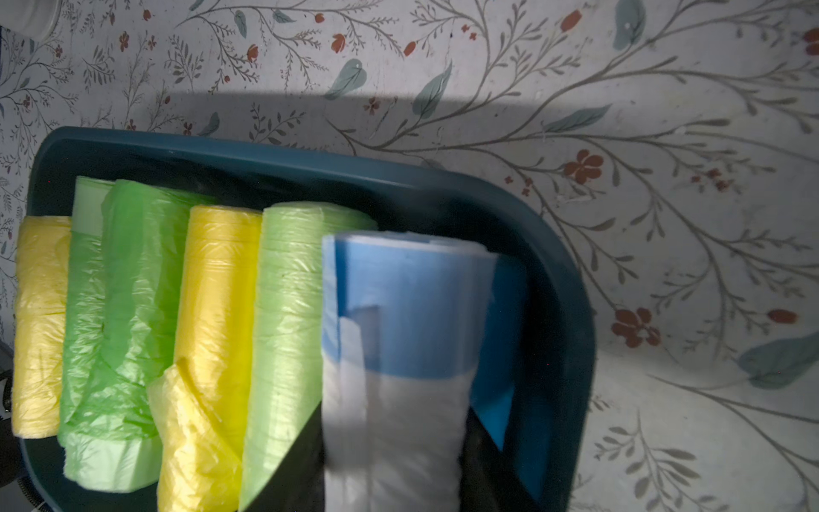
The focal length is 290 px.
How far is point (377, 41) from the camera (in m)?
0.18
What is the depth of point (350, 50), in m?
0.19
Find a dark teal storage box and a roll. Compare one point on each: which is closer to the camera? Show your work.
Dark teal storage box: at (92, 152), depth ≈ 19.2 cm
Roll: at (286, 376), depth ≈ 10.3 cm
Compare the depths: 10.3 < 19.2
Closer to the camera: roll
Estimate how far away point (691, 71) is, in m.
0.13
